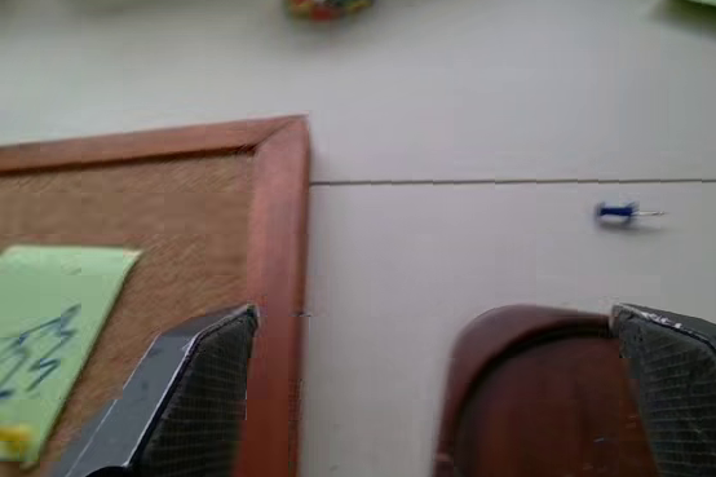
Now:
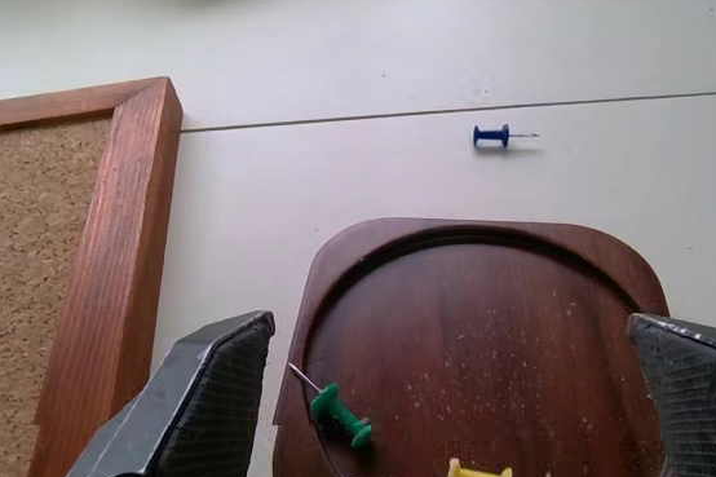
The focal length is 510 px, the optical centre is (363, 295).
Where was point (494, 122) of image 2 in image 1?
[616, 194]
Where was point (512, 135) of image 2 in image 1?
[637, 212]
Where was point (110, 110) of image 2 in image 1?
[253, 146]
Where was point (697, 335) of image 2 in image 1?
on the gripper
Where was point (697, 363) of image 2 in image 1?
on the gripper
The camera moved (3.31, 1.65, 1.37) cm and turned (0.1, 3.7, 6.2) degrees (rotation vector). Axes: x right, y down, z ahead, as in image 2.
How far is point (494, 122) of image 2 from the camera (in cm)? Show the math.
In image 1: (616, 194)
Lens distortion: small
Corrected for the turn = (616, 194) rotated by (-0.1, -3.7, -6.2) degrees = (564, 174)
Parallax in x = 564 - 494 = 70 px
Pixels from centre = 564 - 363 = 201 px
Depth = (focal length * move right - pixels from centre * move ahead) / parallax = (510 * 3.31 - 201 * 1.37) / 70 = (1688.1 - 275.37) / 70 = 1412.73 / 70 = 20.2 cm
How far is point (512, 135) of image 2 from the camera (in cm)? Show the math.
In image 1: (637, 212)
Lens distortion: small
Corrected for the turn = (637, 212) rotated by (-0.1, -3.7, -6.2) degrees = (586, 189)
Parallax in x = 586 - 512 = 74 px
Pixels from centre = 586 - 363 = 223 px
Depth = (focal length * move right - pixels from centre * move ahead) / parallax = (510 * 3.31 - 223 * 1.37) / 74 = (1688.1 - 305.51) / 74 = 1382.59 / 74 = 18.7 cm
